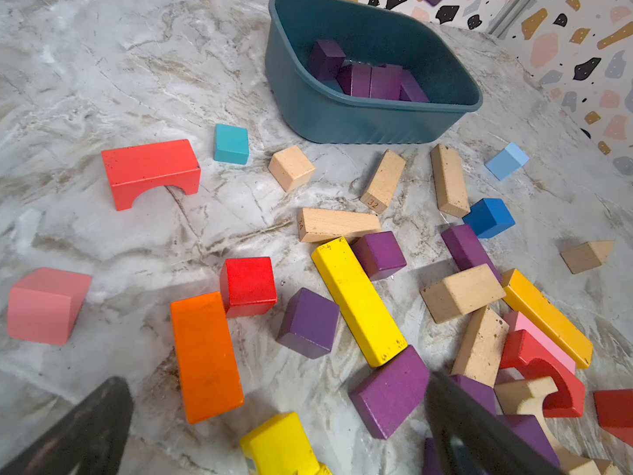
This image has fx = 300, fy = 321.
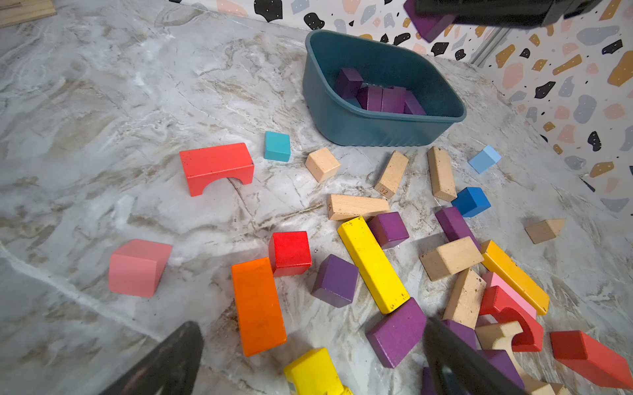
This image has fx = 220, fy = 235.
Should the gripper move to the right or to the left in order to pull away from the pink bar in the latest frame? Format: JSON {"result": "left"}
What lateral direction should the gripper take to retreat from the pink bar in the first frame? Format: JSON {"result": "left"}
